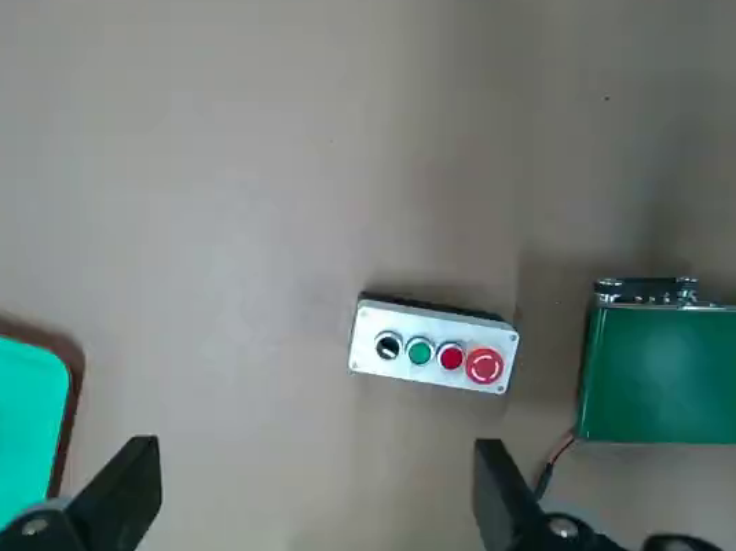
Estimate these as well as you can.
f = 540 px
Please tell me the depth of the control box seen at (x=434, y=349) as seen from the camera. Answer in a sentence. The scene depth at the control box seen at (x=434, y=349) is 56.0 centimeters.
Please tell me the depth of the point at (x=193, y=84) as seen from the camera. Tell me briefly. The scene depth at the point at (x=193, y=84) is 55.8 centimeters.
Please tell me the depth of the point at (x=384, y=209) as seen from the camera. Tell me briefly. The scene depth at the point at (x=384, y=209) is 59.4 centimeters.
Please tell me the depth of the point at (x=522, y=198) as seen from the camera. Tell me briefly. The scene depth at the point at (x=522, y=198) is 59.6 centimeters.
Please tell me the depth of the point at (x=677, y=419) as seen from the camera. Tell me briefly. The scene depth at the point at (x=677, y=419) is 58.6 centimeters.
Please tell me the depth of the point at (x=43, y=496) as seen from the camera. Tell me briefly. The scene depth at the point at (x=43, y=496) is 63.8 centimeters.
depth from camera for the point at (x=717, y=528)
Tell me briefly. The point at (x=717, y=528) sits 69.4 centimeters from the camera.
